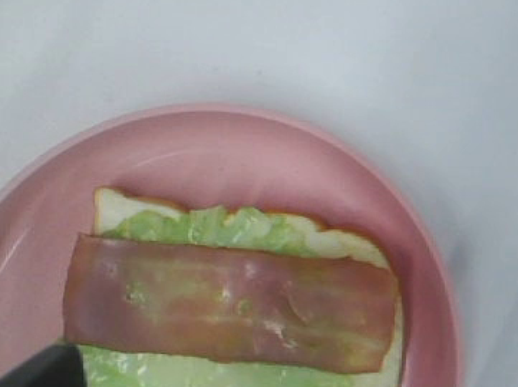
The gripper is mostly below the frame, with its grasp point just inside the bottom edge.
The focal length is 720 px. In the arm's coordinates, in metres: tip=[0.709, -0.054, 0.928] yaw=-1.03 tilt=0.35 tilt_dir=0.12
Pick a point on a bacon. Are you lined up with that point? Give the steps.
Bacon: pixel (215, 303)
Spot straight below the gripper: (271, 259)
Gap right in the picture: about -0.021 m
Gap up in the picture: about -0.016 m
Picture right, in the arm's axes = (cos(yaw), sin(yaw)) = (cos(-1.03), sin(-1.03)) = (0.515, -0.857)
Picture up, in the arm's axes = (-sin(yaw), cos(yaw)) = (0.857, 0.515)
Move = gap right * picture right + gap up * picture up = -0.021 * (0.515, -0.857) + (-0.016) * (0.857, 0.515) = (-0.025, 0.010) m
New position = tip + move = (0.709, -0.054) + (-0.025, 0.010) = (0.684, -0.044) m
Length of the move = sqrt((-0.025)^2 + 0.010^2) = 0.027 m
Lined up (within 0.02 m)? 0.027 >= 0.02, so no
